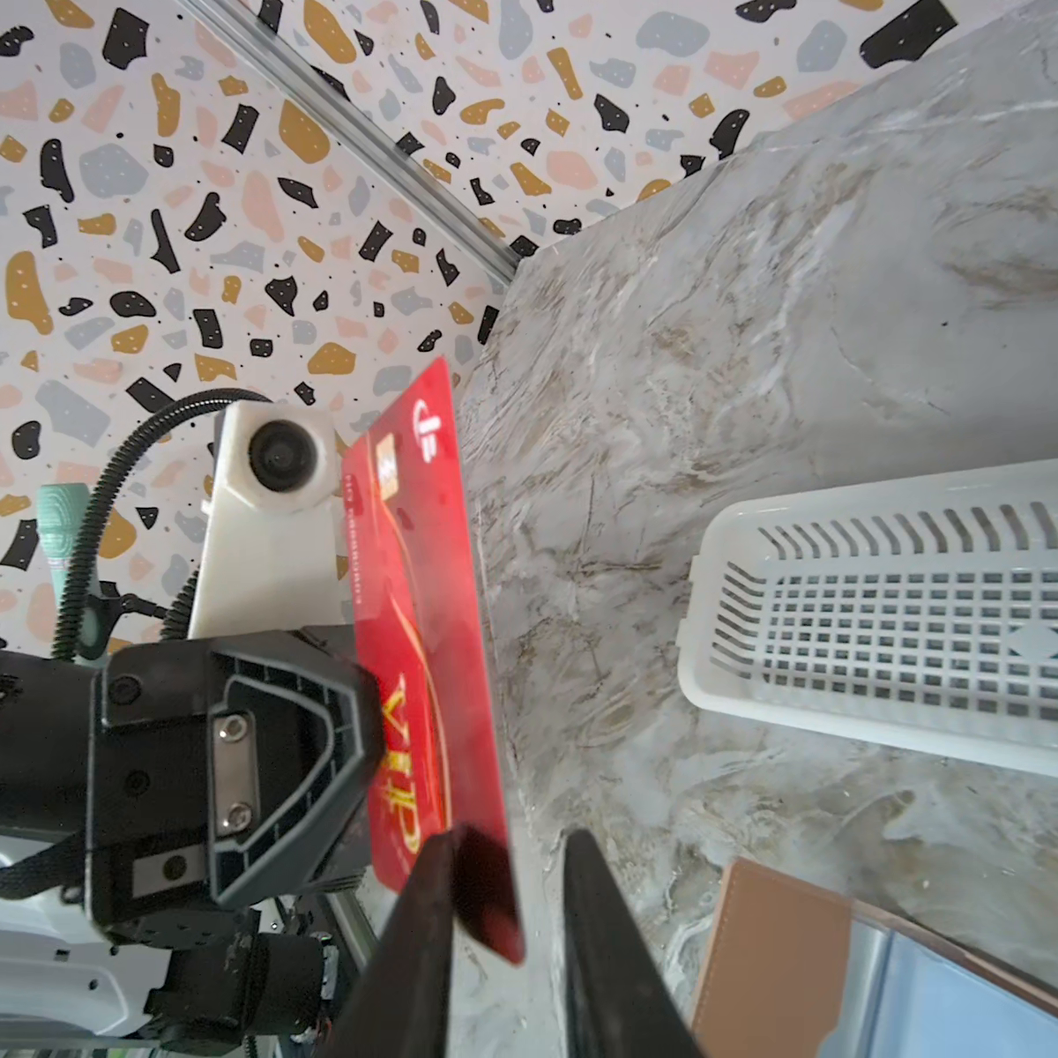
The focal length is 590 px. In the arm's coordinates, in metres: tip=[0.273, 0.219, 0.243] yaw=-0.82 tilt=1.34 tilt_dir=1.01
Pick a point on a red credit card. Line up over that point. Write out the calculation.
Red credit card: pixel (436, 787)
Going straight down, the gripper lands at: (982, 1009)
Gap right in the picture ≈ -0.008 m
Gap up in the picture ≈ 0.012 m
Picture right, in the arm's axes = (cos(yaw), sin(yaw)) = (cos(-0.82), sin(-0.82)) = (0.682, -0.731)
Picture up, in the arm's axes = (-sin(yaw), cos(yaw)) = (0.731, 0.682)
Move = gap right × picture right + gap up × picture up = -0.008 × (0.682, -0.731) + 0.012 × (0.731, 0.682) = (0.003, 0.014) m
New position = tip + move = (0.273, 0.219) + (0.003, 0.014) = (0.276, 0.233) m
Distance to move = √(0.003² + 0.014²) = 0.014 m
Lined up before moving (within 0.02 m)? 0.014 < 0.02, so yes
